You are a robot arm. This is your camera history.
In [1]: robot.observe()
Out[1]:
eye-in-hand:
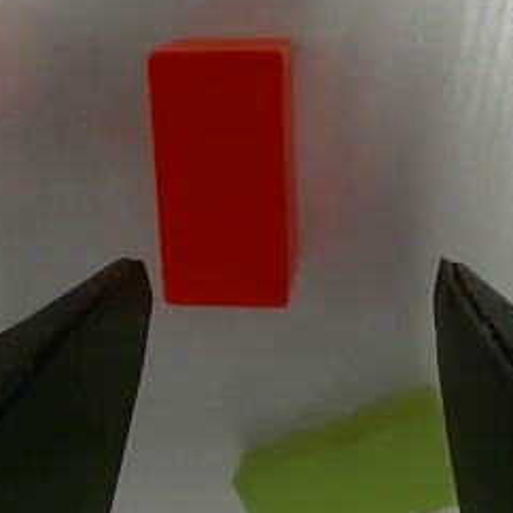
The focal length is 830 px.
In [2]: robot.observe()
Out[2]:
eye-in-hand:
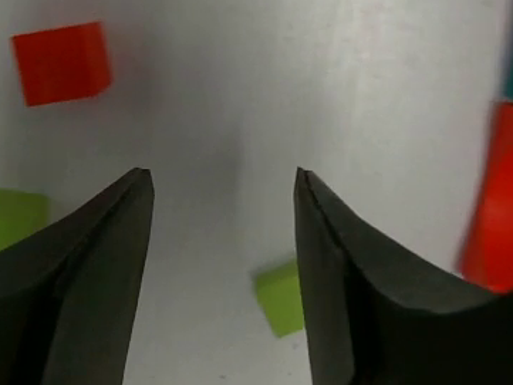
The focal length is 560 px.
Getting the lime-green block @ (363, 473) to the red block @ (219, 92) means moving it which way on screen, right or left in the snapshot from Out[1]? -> left
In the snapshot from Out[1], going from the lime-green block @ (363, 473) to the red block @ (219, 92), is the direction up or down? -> up
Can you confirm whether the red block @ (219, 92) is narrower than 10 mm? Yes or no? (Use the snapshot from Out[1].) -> no
